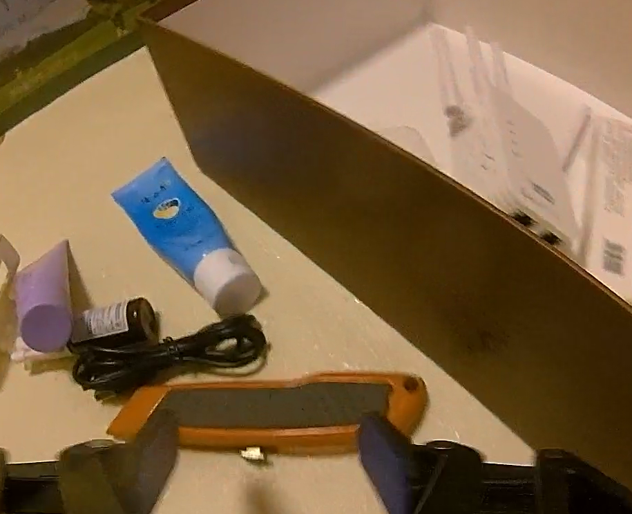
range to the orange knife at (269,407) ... 21.3 centimeters
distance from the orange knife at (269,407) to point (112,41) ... 38.6 centimeters
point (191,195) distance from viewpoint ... 30.9 centimeters
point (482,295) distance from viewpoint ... 16.4 centimeters
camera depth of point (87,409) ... 24.2 centimeters
